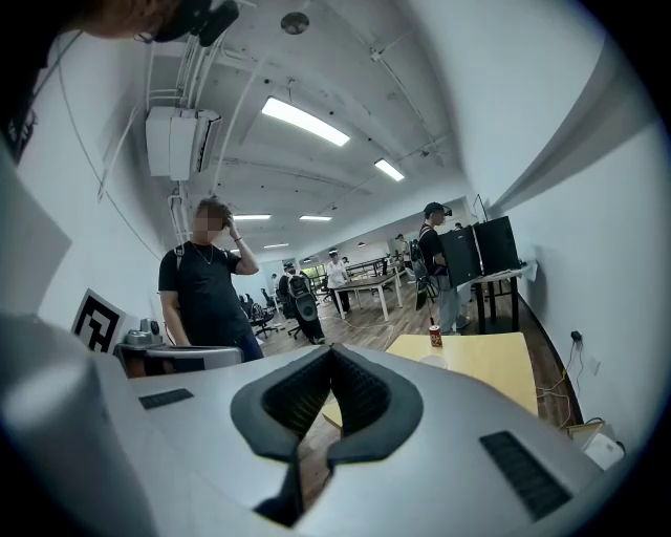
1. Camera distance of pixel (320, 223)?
6.68 meters
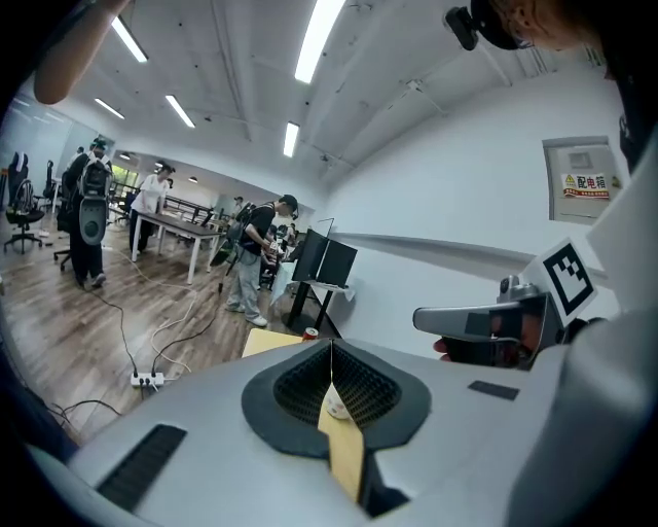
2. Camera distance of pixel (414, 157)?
1.45 meters
